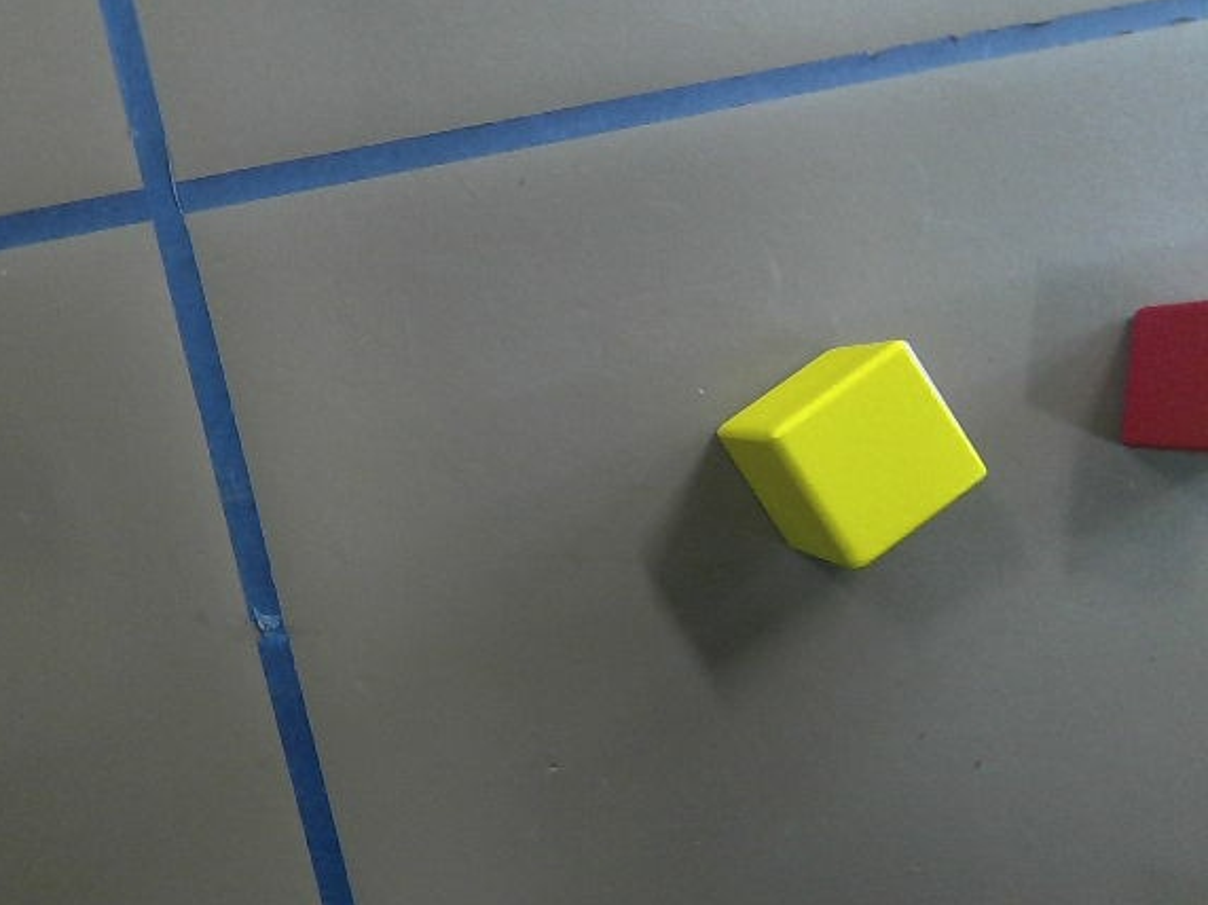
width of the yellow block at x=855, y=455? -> 63 millimeters
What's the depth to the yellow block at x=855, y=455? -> 281 millimeters
